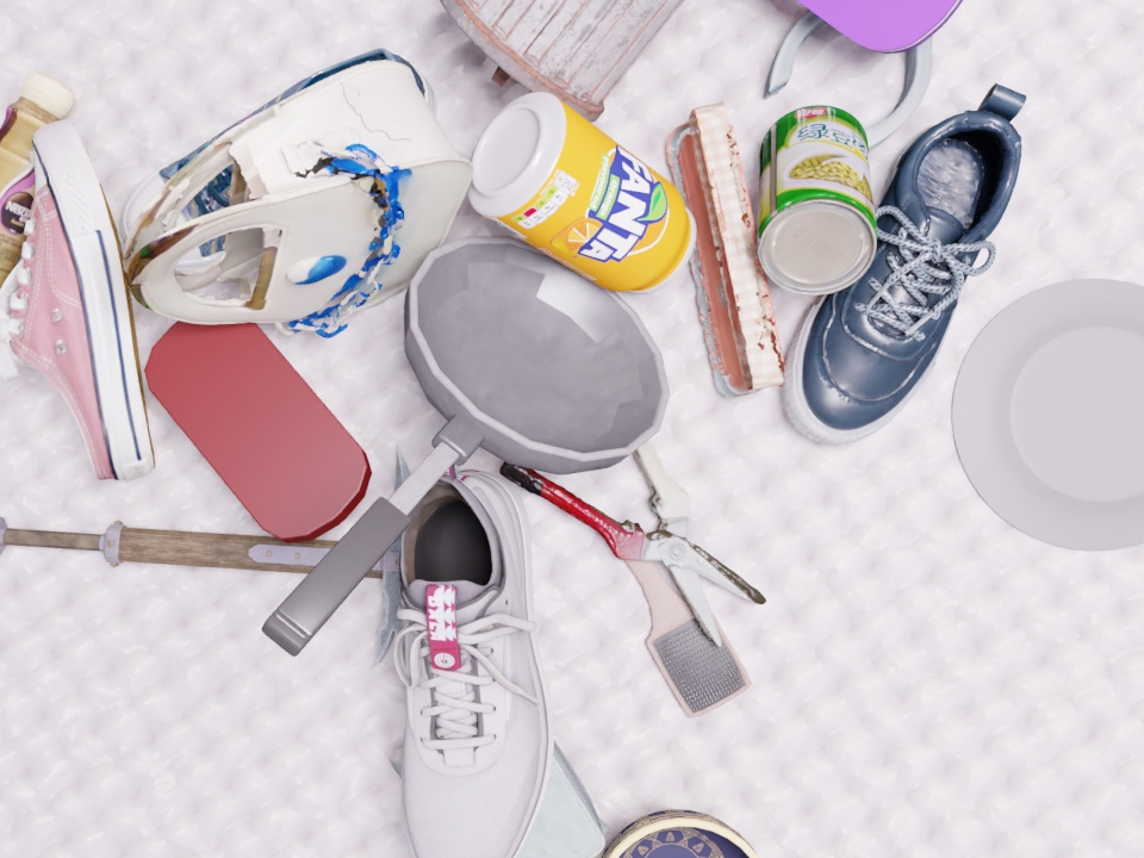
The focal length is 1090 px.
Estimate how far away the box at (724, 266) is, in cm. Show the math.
Edge pixels: (694, 108), (755, 392)
Real span: about 18.7 cm
Apparent span = sqrt((755 - 694)^2 + (392 - 108)^2) = 290 px
Distance from the camera = focal length * real span / apparent span = 1090 * 18.7 / 290 = 70.3 cm
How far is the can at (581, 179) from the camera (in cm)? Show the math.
Edge pixels: (482, 132), (679, 266)
Real span: about 14.7 cm
Apparent span = sqrt((679 - 482)^2 + (266 - 132)^2) = 238 px
Distance from the camera = focal length * real span / apparent span = 1090 * 14.7 / 238 = 67.3 cm
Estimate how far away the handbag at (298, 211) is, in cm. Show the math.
Edge pixels: (142, 306), (435, 112)
Real span: about 20.8 cm
Apparent span = sqrt((435 - 142)^2 + (306 - 112)^2) = 351 px
Distance from the camera = focal length * real span / apparent span = 1090 * 20.8 / 351 = 64.6 cm
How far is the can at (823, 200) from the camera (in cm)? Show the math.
Edge pixels: (817, 105), (816, 295)
Real span: about 11.6 cm
Apparent span = sqrt((817 - 816)^2 + (295 - 105)^2) = 190 px
Distance from the camera = focal length * real span / apparent span = 1090 * 11.6 / 190 = 66.5 cm
